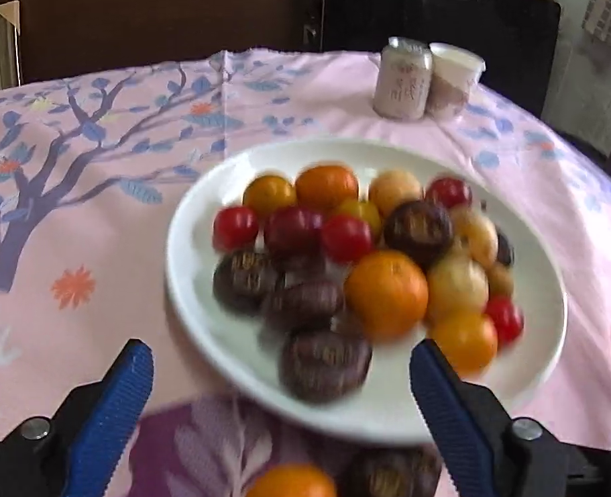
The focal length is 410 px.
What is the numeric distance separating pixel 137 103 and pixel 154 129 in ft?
0.253

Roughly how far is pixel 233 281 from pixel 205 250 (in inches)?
1.75

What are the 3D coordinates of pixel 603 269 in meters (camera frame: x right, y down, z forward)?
(0.263, 0.020, 0.293)

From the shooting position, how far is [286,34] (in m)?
1.096

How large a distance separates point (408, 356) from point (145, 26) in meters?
1.102

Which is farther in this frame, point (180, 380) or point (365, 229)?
point (365, 229)

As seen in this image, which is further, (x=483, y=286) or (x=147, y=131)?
(x=147, y=131)

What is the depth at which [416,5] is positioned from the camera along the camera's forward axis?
41.62 inches

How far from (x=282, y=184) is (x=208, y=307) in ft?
0.317

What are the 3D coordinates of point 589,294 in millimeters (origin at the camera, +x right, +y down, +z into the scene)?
(227, 37, 271)

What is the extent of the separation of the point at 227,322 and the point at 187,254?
4.8 cm

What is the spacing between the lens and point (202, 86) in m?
0.481

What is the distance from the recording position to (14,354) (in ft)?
0.623

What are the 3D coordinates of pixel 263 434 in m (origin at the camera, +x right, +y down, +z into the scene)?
(-0.020, 0.090, 0.186)

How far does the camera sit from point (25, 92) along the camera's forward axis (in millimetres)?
456

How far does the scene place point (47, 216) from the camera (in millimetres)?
281

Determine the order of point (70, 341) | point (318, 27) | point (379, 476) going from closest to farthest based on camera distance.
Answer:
point (379, 476), point (70, 341), point (318, 27)

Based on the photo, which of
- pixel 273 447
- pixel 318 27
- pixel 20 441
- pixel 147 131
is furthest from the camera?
pixel 318 27

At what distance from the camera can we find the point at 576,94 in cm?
131.6

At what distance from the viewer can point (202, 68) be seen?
0.518 m

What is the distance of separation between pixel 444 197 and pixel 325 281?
0.452 feet

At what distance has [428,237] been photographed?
225mm

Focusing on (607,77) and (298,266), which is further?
(607,77)
